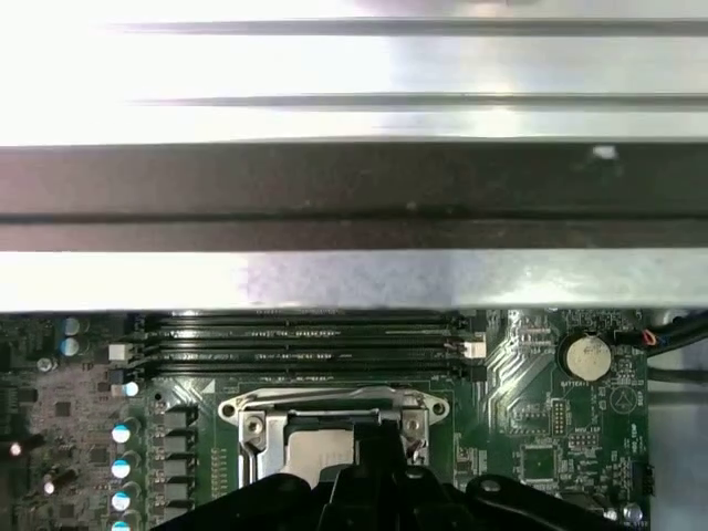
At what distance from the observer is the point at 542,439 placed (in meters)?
0.197

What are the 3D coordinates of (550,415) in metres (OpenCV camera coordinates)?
(0.090, 0.066, 0.197)

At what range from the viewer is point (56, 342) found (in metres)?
0.196

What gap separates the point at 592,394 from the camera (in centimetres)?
19.8

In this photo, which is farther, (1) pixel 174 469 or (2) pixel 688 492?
(2) pixel 688 492

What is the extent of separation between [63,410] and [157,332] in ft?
0.183

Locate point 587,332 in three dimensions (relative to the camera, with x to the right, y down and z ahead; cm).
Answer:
(10.6, 2.8, 19.6)

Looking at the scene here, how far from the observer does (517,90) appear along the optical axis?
0.738 ft

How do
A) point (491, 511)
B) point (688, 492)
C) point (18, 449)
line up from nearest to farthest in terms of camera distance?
point (491, 511) < point (18, 449) < point (688, 492)

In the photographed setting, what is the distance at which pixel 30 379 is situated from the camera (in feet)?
0.640

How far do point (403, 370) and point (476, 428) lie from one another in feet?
0.140

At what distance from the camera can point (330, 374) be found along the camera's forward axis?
0.639 feet

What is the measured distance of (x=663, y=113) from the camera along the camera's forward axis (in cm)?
22.4

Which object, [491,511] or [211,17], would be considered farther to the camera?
[211,17]

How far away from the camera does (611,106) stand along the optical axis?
224 mm

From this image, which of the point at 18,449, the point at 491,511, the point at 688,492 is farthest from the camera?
the point at 688,492

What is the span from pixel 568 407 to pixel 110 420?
20.6 cm

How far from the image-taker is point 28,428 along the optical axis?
0.637 feet

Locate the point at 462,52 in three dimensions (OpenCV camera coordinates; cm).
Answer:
(5.7, -11.2, 22.5)

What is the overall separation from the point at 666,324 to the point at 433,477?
0.552ft

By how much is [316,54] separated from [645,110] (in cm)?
17.2
